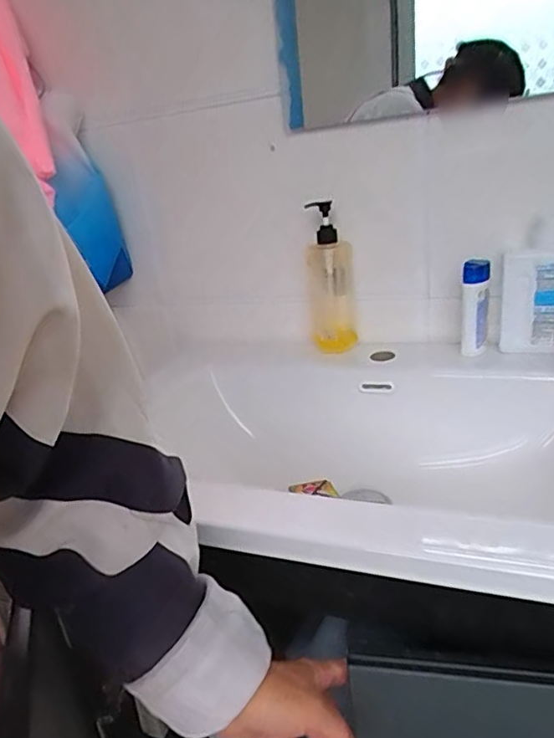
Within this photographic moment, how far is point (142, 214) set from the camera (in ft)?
3.230

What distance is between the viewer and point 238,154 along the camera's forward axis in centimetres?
90.9

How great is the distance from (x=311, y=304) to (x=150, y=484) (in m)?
0.605

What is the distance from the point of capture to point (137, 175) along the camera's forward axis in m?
0.971

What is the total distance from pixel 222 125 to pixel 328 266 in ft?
0.933

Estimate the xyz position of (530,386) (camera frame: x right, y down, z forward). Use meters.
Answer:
(0.328, 0.024, 0.730)

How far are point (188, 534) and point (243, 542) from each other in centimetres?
6.9

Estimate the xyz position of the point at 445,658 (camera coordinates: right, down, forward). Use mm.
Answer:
(126, 216, 405)

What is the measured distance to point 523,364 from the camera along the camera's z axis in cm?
77.0

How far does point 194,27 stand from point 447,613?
34.51 inches

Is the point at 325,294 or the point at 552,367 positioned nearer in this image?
the point at 552,367

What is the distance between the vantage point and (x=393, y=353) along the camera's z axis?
2.813ft

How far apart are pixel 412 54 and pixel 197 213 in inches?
62.70

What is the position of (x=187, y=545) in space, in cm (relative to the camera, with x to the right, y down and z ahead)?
(-6.8, 13.5, 41.5)

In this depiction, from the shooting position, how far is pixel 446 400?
0.778 metres

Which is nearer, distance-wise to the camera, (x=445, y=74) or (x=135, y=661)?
(x=135, y=661)

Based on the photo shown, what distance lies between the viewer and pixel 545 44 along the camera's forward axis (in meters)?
1.758

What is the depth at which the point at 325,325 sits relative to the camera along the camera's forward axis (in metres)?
0.891

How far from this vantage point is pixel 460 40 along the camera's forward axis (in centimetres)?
159.9

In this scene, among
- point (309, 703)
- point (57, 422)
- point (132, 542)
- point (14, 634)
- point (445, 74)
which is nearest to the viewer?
point (57, 422)

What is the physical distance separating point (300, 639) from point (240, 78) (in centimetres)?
79.6

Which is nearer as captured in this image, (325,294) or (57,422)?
(57,422)

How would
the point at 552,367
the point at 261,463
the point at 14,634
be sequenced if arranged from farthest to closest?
the point at 261,463
the point at 552,367
the point at 14,634
